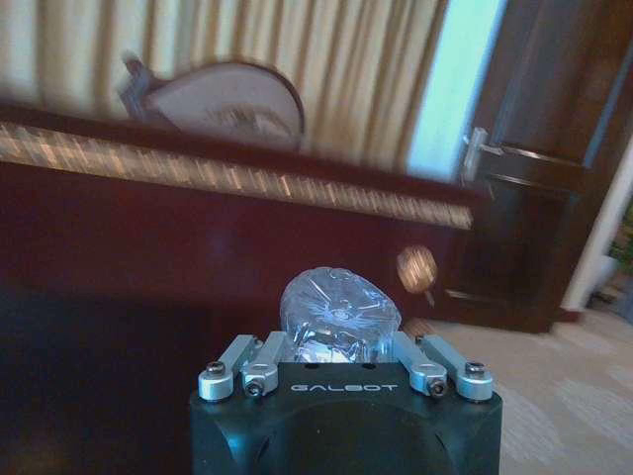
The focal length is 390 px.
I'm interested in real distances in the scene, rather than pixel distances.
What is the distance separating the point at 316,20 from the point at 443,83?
0.872 meters

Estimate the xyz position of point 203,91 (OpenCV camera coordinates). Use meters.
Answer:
(-0.485, -0.662, 1.722)

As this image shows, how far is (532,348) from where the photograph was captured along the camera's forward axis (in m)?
2.027

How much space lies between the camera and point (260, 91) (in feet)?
5.878

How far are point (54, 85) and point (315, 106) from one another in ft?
4.730

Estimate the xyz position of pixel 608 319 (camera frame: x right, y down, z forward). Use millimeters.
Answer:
(2159, 578, 2790)

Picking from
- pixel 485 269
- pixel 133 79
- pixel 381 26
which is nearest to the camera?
pixel 133 79

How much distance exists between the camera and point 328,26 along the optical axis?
93.02 inches

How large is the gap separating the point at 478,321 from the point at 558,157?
93.3 centimetres

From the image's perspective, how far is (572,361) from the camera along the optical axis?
198.2 cm

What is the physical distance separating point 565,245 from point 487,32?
1163 millimetres

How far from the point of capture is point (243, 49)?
2266 mm

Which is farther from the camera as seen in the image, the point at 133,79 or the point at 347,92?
the point at 347,92

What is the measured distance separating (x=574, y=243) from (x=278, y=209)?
7.320 ft

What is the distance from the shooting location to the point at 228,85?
1.748m

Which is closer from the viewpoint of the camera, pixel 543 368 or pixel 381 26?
pixel 543 368

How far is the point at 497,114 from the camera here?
1.812 metres

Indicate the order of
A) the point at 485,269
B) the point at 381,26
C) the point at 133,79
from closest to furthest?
the point at 133,79, the point at 485,269, the point at 381,26

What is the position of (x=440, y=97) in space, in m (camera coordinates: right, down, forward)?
(0.704, -0.779, 2.109)

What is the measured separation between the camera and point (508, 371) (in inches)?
68.87

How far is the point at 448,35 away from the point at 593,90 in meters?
0.774

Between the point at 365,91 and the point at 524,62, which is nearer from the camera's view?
the point at 524,62

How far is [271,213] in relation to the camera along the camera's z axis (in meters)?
0.338
